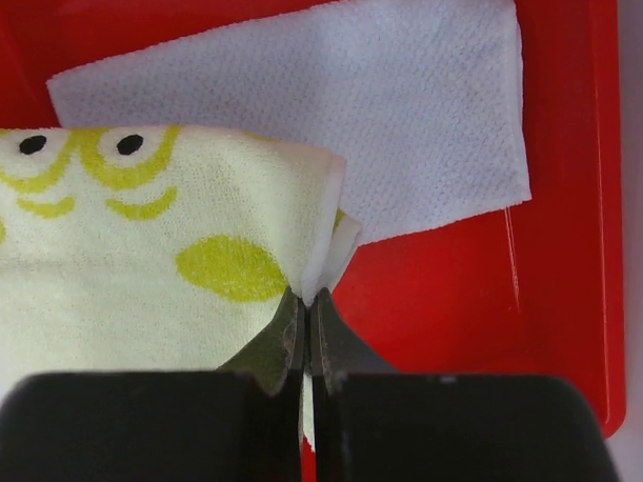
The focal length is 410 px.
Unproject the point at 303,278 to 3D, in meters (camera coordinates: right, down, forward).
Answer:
(-0.006, 0.012, 0.134)

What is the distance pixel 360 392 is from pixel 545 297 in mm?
284

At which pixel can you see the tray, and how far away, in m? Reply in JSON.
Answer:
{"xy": [568, 250], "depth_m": 0.241}

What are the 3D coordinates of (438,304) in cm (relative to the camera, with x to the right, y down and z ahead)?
(8.4, 4.6, 29.9)

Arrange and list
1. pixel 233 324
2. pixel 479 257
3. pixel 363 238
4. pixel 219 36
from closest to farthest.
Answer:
1. pixel 233 324
2. pixel 219 36
3. pixel 363 238
4. pixel 479 257

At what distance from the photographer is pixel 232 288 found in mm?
154

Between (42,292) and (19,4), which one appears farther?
(19,4)

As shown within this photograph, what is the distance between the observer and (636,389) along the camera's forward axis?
0.25 meters

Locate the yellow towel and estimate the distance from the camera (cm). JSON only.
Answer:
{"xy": [138, 240], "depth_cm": 15.4}

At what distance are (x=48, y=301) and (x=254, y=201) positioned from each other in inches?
3.83

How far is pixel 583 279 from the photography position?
237 millimetres

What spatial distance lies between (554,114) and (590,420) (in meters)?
0.22

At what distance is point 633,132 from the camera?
0.786 ft

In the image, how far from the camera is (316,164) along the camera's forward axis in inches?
5.38

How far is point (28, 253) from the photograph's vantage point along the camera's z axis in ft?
0.52

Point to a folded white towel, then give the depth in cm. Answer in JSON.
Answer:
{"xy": [389, 103], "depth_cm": 21.9}

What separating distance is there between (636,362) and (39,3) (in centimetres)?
38.3

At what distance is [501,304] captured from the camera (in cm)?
30.6

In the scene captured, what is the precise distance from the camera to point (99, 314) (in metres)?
0.16

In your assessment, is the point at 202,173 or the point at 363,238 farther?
the point at 363,238
